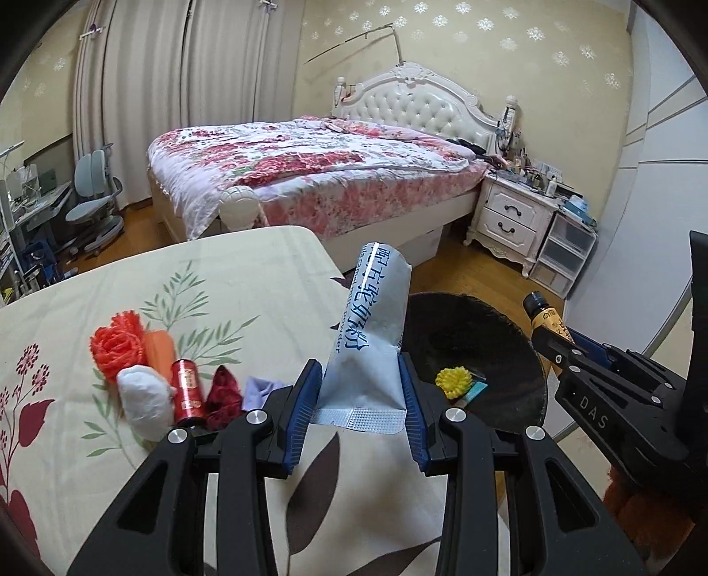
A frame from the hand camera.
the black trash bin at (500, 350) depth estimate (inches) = 15.5
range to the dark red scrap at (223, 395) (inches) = 6.4
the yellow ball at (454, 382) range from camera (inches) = 14.6
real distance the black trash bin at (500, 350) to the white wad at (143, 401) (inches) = 18.0
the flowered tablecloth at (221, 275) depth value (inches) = 11.4
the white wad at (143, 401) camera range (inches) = 4.5
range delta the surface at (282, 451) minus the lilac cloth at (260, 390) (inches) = -4.0
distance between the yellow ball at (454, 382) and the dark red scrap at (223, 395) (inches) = 12.6
